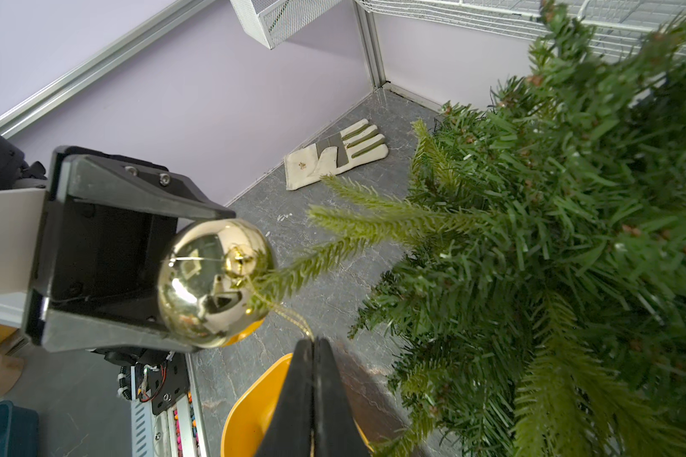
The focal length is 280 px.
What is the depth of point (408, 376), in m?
0.182
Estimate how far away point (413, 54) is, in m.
0.666
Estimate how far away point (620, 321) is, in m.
0.135
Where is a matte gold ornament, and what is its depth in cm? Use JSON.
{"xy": [217, 259], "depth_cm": 12.5}
